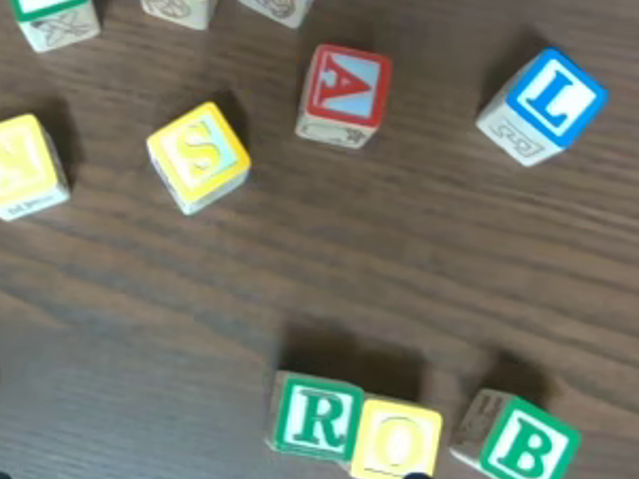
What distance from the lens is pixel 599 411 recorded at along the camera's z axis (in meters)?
0.306

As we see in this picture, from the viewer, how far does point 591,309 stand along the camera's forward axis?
0.311m

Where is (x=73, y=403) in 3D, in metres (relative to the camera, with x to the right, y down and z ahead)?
(-0.101, 0.067, 0.268)

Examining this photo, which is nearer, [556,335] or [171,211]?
[171,211]

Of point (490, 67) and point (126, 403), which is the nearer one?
point (126, 403)

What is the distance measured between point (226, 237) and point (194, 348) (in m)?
0.048

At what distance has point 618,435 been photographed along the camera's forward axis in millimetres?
306

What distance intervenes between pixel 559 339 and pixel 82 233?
204 millimetres

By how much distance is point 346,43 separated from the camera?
307mm

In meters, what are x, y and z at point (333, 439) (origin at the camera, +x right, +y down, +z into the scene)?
(0.004, 0.074, 0.256)

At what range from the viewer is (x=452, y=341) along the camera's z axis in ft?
0.981

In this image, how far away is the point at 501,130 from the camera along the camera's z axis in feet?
0.988

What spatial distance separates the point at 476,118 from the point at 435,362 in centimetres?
10.6

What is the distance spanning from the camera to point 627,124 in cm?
32.4

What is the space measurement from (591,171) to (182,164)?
6.90 inches

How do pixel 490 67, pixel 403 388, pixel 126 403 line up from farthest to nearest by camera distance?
1. pixel 490 67
2. pixel 403 388
3. pixel 126 403

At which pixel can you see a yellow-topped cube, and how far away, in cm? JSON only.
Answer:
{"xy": [395, 441], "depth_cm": 26.0}

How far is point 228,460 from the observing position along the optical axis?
27.7 cm
